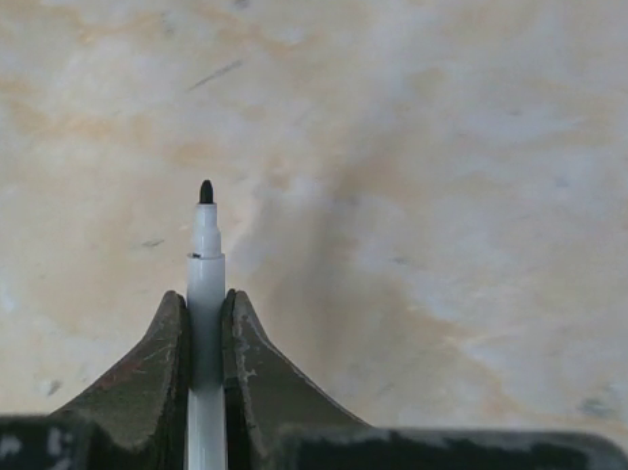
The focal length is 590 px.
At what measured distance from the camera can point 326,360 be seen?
18.2 cm

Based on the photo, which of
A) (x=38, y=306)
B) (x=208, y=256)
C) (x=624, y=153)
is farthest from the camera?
(x=38, y=306)

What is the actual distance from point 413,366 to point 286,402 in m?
0.105

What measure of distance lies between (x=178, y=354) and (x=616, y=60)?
13.6cm

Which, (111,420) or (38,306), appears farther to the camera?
(38,306)

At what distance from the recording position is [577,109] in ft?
0.543

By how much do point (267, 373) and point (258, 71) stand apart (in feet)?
0.346

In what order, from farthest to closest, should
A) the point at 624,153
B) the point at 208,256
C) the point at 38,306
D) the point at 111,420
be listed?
the point at 38,306, the point at 624,153, the point at 208,256, the point at 111,420

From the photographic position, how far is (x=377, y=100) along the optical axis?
0.170m

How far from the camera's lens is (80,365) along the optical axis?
0.626 ft

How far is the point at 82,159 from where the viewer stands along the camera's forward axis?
18.0 cm

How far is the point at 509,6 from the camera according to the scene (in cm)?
16.3

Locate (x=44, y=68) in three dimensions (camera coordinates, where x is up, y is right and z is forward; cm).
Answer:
(5.4, -8.7, 17.7)

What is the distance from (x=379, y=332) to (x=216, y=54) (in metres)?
0.096

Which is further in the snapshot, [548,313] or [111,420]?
[548,313]

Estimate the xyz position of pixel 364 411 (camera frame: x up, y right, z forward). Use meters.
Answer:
(-0.054, 0.014, 0.184)

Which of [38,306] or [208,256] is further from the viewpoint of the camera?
[38,306]

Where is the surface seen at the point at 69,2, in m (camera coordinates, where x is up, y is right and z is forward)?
(0.073, -0.076, 0.173)

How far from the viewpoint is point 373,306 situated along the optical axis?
0.179 meters

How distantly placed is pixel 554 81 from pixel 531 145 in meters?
0.017

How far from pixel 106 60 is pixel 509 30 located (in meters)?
0.117

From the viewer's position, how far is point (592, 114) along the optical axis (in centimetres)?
16.6

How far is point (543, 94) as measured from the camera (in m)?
0.166
